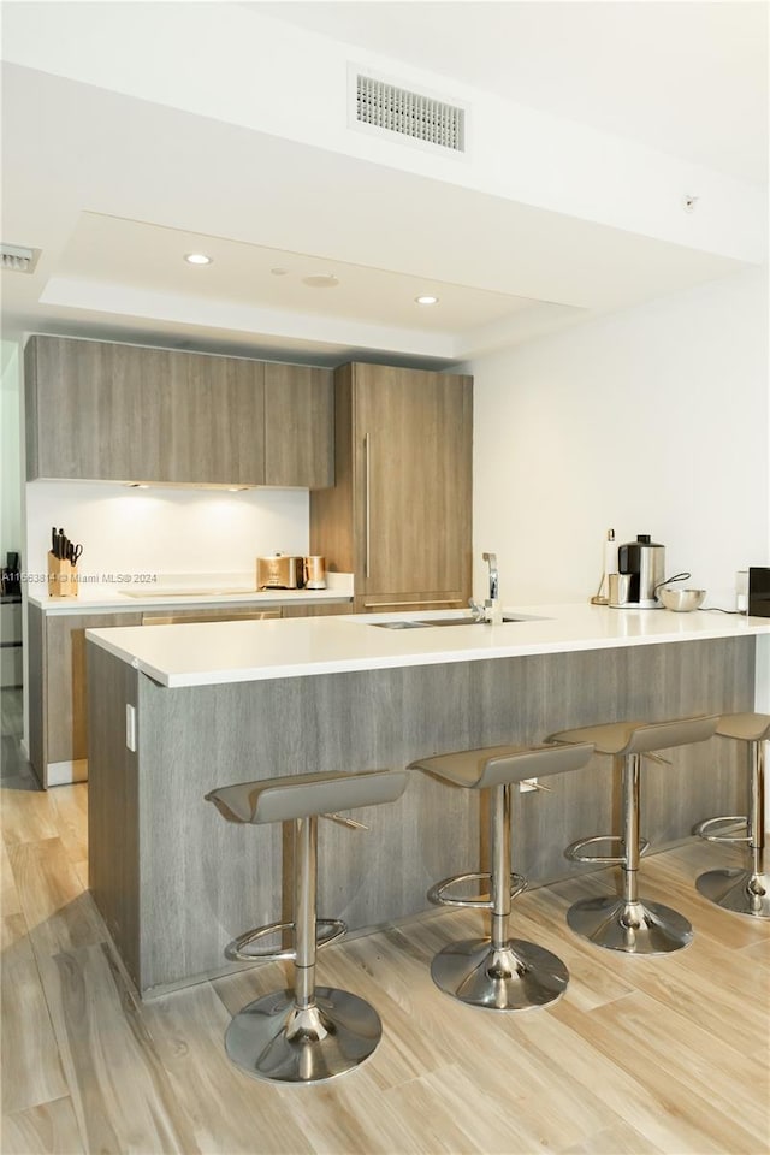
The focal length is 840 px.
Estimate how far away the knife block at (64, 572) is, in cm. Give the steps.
Opposite edges: (51, 553), (51, 597)
Real size ≈ 25.3 cm
Apparent size = 597 - 553 = 44 px
Distance from the camera = focal length · real size / apparent size = 840 · 25.3 / 44 = 483.0 cm
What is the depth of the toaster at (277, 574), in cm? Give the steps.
Opposite edges: (256, 572), (304, 572)
Real size ≈ 31.3 cm
Apparent size = 304 - 256 = 48 px
Distance from the camera = focal length · real size / apparent size = 840 · 31.3 / 48 = 547.8 cm
